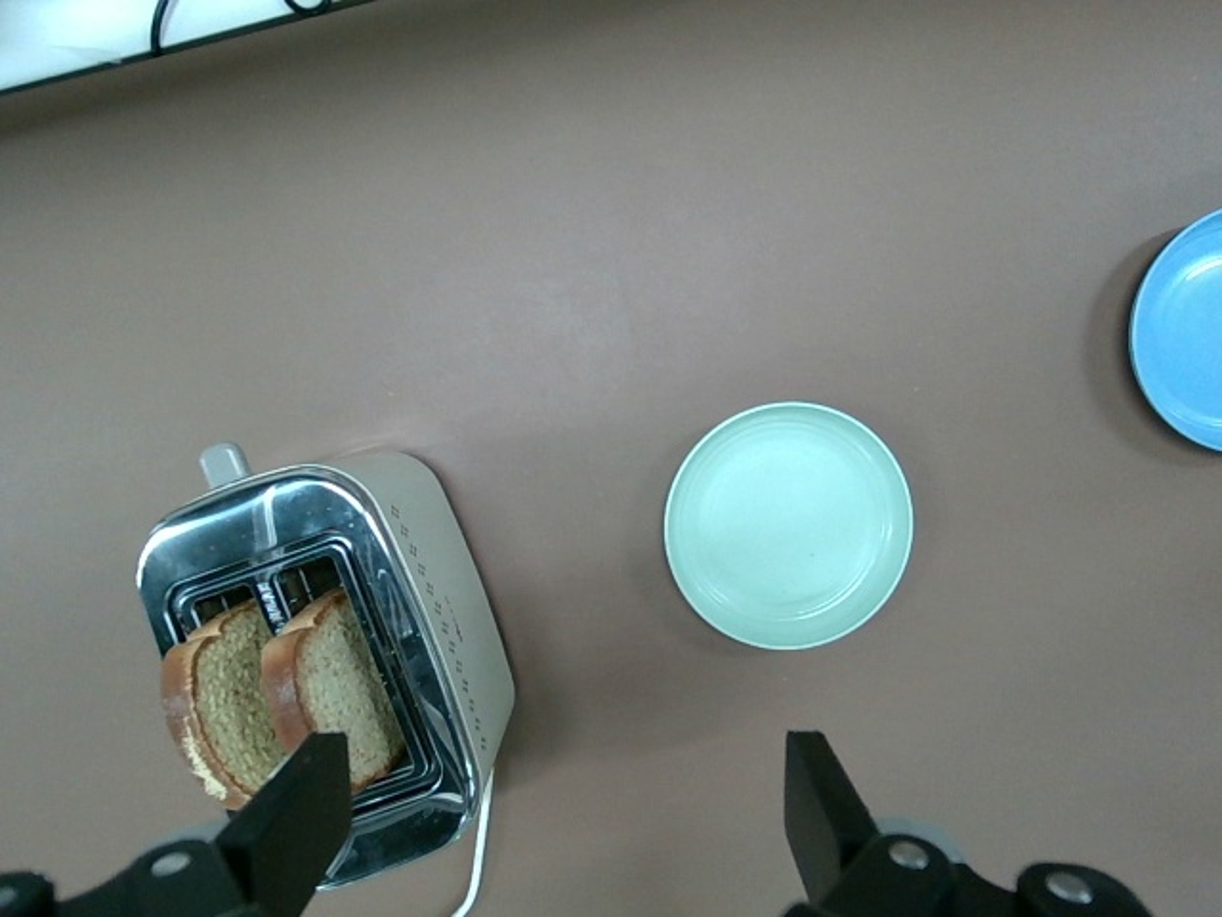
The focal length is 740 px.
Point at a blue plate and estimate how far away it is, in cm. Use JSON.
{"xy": [1177, 310], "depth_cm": 58.8}
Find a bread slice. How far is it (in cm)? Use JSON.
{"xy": [325, 686], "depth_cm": 40.6}
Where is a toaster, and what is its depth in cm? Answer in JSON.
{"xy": [363, 524], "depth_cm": 42.5}
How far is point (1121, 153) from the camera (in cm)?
58.8
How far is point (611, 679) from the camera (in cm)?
61.9
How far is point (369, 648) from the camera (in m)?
0.432
